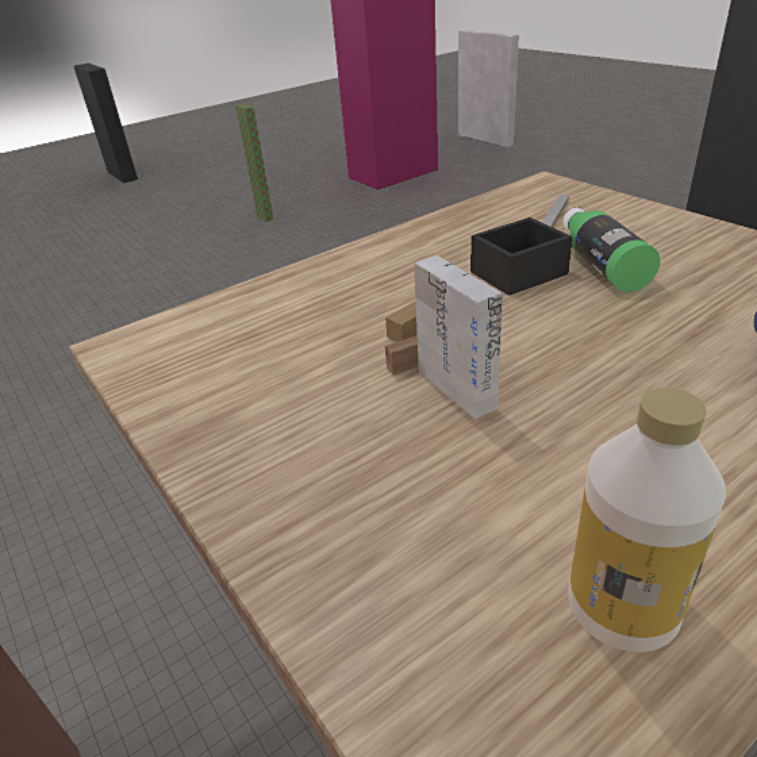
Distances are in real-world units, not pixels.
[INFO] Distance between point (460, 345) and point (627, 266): 282 mm
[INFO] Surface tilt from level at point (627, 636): 90 degrees
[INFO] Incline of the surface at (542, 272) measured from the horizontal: 90 degrees
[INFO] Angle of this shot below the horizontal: 36 degrees
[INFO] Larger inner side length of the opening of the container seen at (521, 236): 77 mm
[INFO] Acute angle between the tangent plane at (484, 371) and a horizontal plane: 90 degrees
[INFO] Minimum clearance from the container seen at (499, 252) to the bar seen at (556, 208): 56 mm
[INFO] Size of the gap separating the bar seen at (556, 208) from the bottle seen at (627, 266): 26 mm
